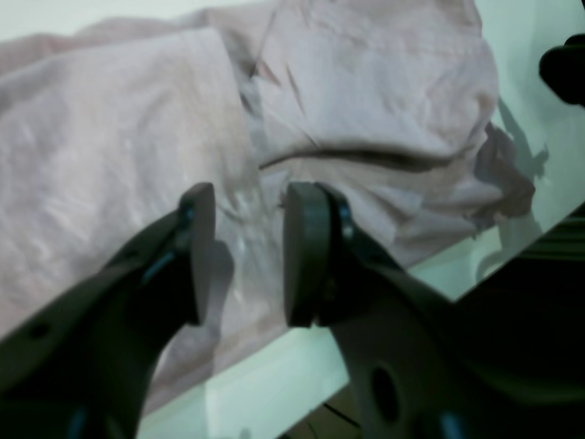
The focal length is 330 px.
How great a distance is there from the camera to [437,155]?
0.240m

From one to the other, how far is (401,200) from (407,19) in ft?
0.438

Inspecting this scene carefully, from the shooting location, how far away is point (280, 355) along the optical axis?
226 millimetres

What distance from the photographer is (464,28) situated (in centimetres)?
28.7

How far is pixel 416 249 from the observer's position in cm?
25.6

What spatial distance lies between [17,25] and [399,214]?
0.845 ft

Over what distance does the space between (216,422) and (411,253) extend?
0.176m

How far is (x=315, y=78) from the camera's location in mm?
206

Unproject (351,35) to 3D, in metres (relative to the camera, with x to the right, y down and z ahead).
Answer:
(0.038, -0.121, 0.222)

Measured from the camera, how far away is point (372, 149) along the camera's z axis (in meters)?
0.222

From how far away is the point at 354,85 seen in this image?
0.219m

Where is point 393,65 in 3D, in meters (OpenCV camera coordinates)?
(0.068, -0.105, 0.234)

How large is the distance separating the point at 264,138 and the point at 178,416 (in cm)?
17.1

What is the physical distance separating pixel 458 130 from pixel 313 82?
115 mm

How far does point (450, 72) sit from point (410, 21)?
0.154ft

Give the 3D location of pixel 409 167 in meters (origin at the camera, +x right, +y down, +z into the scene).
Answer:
(0.085, -0.038, 0.252)

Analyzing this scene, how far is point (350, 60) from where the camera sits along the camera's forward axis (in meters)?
0.219

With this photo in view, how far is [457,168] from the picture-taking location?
28.1 centimetres
